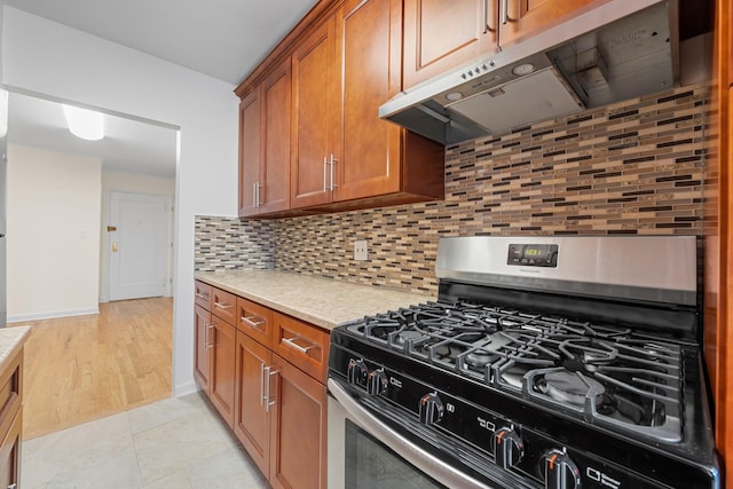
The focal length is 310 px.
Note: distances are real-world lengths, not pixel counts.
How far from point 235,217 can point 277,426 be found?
1763 millimetres

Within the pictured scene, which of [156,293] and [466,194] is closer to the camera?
[466,194]

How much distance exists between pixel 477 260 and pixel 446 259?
0.44 feet

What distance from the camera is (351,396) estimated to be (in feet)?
2.66

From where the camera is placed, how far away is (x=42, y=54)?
1.82 meters

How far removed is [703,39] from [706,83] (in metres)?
0.11

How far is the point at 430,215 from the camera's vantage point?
56.9 inches

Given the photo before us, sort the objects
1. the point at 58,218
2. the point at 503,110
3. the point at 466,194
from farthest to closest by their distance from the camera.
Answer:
the point at 58,218 > the point at 466,194 > the point at 503,110

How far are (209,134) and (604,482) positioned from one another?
9.13 feet

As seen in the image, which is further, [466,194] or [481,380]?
[466,194]

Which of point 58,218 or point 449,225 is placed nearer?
point 449,225

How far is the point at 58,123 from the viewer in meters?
3.39

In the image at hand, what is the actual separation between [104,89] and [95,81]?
6cm

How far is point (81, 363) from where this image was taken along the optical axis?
279cm

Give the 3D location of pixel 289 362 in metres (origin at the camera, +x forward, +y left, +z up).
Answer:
(1.17, 0.29, -0.45)

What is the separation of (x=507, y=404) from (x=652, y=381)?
0.27 meters

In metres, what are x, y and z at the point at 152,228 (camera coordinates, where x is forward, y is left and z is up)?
(5.81, 4.01, 0.30)

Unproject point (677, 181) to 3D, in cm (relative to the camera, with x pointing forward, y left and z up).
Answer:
(85, -85, 17)

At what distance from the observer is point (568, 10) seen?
0.78 meters

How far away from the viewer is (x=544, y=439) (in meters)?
0.48

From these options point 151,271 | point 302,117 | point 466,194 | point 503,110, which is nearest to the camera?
point 503,110

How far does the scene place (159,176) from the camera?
19.1 feet

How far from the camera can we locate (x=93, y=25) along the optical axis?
1.86 metres
